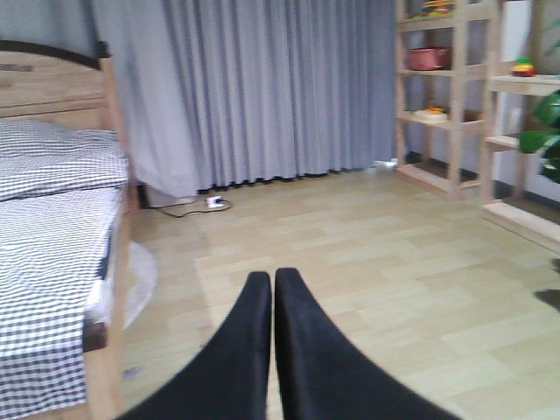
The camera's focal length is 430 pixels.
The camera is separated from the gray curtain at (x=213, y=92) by 309.5 centimetres.
